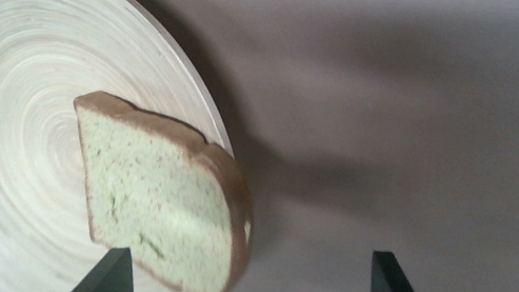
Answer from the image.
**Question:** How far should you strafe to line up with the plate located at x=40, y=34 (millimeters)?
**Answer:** Left: 155 mm

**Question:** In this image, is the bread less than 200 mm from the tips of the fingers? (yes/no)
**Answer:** Yes

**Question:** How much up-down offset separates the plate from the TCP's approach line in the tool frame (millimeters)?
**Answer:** Up: 99 mm

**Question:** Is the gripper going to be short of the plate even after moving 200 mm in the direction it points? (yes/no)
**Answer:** No

